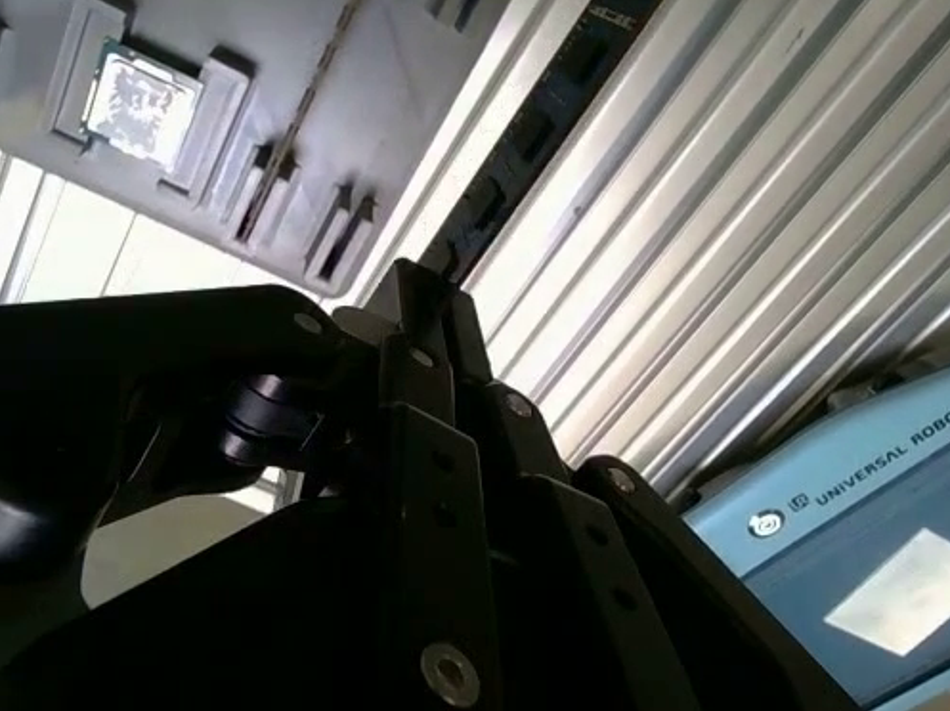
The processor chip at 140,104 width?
~4 cm.
